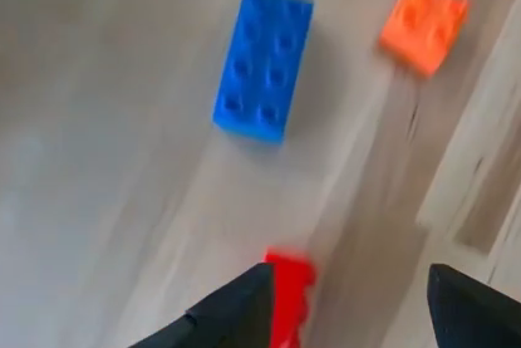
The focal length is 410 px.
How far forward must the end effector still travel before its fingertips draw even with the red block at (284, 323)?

around 5.0 cm

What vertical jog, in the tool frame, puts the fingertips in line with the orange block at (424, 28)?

7.2 cm up

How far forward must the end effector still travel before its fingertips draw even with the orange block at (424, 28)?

around 10.3 cm

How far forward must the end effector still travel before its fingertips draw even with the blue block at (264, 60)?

around 9.2 cm

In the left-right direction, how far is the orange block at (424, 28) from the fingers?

3.6 cm to the right

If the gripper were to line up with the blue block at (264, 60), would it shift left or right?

left

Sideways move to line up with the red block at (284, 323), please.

2.6 cm to the left

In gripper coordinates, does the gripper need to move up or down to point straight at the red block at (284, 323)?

down

